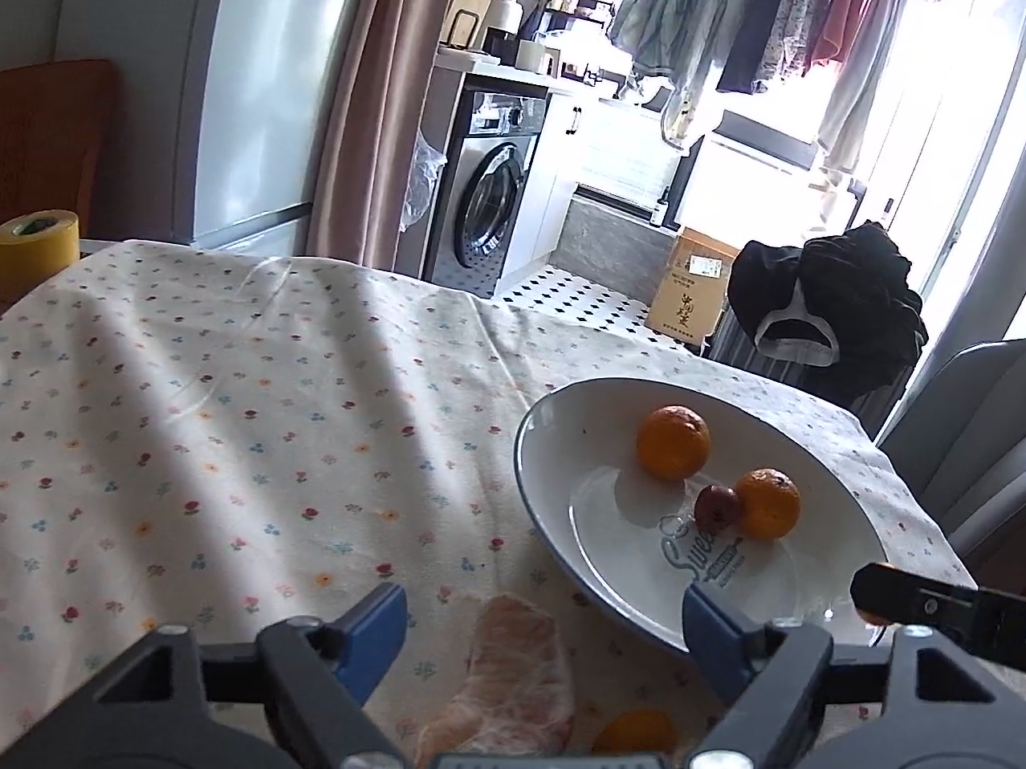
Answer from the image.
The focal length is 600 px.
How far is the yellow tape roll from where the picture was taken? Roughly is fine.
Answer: 309 millimeters
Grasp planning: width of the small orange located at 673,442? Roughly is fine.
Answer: 42 millimeters
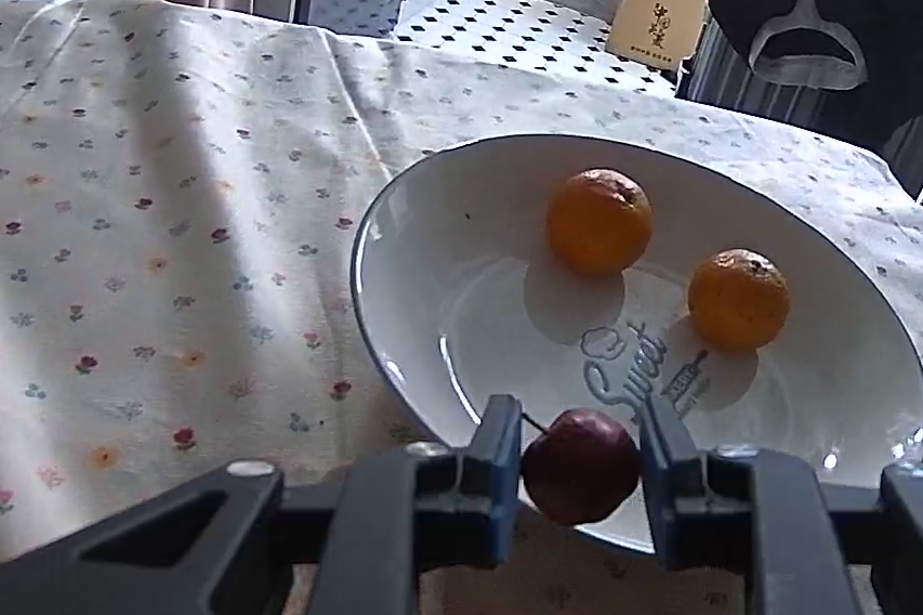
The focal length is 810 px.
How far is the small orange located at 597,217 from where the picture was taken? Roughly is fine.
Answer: 309 millimeters
